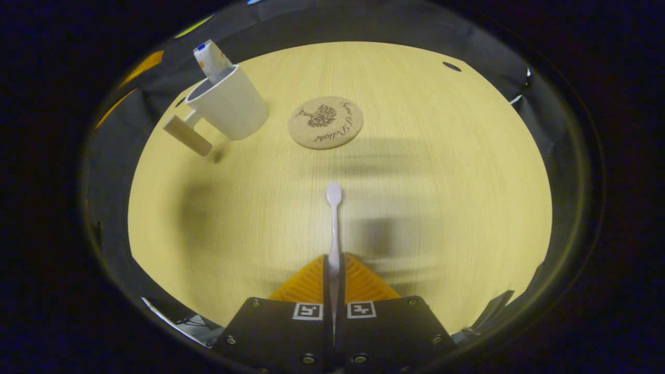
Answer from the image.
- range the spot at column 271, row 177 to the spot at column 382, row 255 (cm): 16
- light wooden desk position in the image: column 441, row 171
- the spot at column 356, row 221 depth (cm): 16
